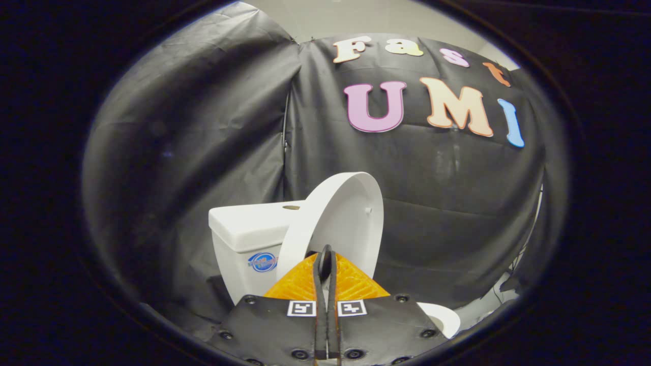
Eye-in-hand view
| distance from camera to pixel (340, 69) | 70.7 cm |
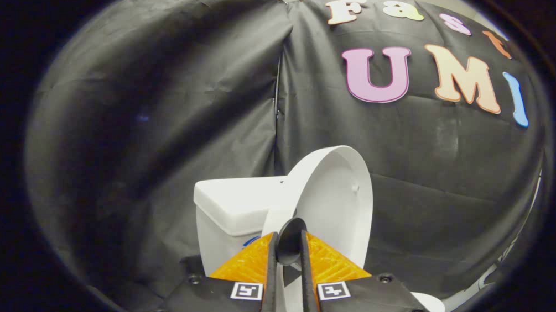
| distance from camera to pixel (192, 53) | 48.9 cm |
